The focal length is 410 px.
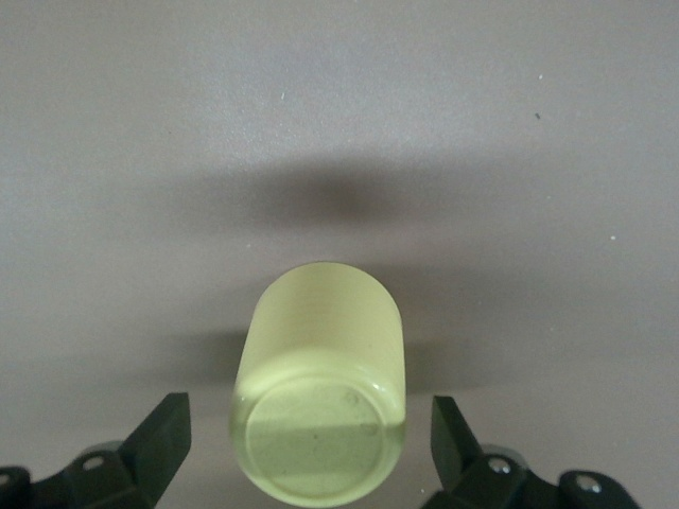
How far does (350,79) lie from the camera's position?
0.591 ft

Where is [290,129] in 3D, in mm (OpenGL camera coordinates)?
(-23, 57, -185)

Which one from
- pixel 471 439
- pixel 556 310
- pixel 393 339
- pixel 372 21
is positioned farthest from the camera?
pixel 556 310

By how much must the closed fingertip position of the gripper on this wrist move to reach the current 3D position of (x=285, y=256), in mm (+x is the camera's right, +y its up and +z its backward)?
(-16, 60, -33)

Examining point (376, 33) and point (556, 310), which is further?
point (556, 310)

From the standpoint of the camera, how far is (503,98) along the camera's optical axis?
7.13 inches

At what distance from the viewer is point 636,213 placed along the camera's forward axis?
0.19m

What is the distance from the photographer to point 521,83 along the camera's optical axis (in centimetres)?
18.0

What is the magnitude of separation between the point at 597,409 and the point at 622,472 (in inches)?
1.61

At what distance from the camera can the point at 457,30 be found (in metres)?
0.18

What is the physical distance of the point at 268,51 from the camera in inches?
7.02

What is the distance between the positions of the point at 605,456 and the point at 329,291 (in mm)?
181

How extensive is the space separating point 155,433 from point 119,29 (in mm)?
167

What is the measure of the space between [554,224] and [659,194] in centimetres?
5.0

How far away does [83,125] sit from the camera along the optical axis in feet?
0.61

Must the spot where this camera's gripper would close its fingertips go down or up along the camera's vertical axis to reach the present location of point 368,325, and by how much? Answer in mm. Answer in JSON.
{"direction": "up", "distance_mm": 35}

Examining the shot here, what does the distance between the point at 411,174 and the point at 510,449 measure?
15.4 cm

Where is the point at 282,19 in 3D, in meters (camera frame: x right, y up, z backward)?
(-0.026, 0.102, -0.176)

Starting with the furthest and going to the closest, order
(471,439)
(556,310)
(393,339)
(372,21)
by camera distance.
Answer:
(556,310), (372,21), (393,339), (471,439)

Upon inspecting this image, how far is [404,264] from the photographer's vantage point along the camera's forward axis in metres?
0.20

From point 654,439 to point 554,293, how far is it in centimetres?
10.1

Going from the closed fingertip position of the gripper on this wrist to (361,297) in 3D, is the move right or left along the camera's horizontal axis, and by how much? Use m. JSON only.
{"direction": "right", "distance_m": 0.018}

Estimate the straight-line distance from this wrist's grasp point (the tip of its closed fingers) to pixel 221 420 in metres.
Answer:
0.08

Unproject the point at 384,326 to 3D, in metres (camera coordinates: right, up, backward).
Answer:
(0.016, -0.026, -0.155)

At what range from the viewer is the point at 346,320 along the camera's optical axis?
141mm

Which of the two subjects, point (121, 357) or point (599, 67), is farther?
point (121, 357)

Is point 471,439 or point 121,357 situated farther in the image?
point 121,357
